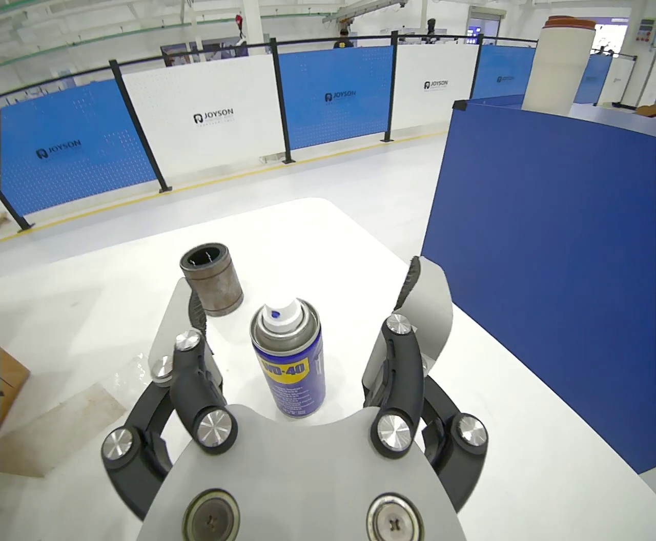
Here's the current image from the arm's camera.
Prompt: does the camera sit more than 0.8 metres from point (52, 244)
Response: Yep

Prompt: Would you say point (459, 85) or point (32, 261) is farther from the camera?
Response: It's point (459, 85).

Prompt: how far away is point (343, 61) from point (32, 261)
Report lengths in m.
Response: They're about 3.18 metres apart.

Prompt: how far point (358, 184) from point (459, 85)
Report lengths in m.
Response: Best guess: 2.35 metres.

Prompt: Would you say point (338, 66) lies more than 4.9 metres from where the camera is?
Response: Nope

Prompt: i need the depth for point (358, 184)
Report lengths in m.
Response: Its depth is about 2.20 metres.

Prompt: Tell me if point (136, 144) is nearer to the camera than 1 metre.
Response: Nope

